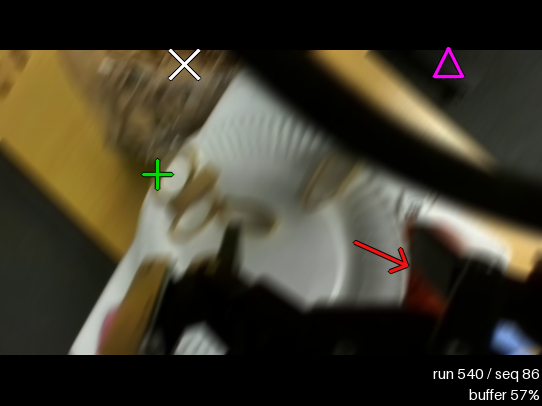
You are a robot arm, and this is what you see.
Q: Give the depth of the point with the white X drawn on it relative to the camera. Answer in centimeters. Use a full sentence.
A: The point with the white X drawn on it is at a depth of 30.2cm.
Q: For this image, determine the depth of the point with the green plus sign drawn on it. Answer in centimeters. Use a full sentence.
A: The point with the green plus sign drawn on it lies at roughly 26.9cm from the camera.
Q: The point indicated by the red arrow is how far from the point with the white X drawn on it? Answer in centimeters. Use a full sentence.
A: Taking depth into account, the point with the white X drawn on it and the point indicated by the red arrow are 26.5cm apart.
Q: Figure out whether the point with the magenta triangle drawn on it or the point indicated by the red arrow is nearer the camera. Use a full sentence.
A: The point indicated by the red arrow and the point with the magenta triangle drawn on it differ in depth, and the closer of them is the point indicated by the red arrow.
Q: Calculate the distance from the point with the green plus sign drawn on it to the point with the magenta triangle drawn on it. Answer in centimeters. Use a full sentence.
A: The distance of the point with the green plus sign drawn on it from the point with the magenta triangle drawn on it is about 89.0cm.
